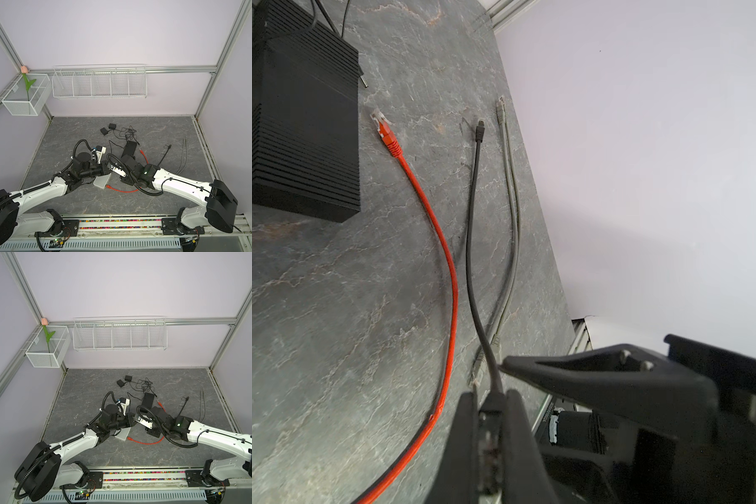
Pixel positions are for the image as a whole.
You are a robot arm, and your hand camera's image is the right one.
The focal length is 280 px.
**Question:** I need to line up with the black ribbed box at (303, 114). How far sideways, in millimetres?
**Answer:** 120mm left

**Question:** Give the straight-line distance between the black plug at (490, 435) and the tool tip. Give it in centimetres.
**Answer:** about 2.0cm

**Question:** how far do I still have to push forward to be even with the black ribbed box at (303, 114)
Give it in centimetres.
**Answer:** about 15.1cm

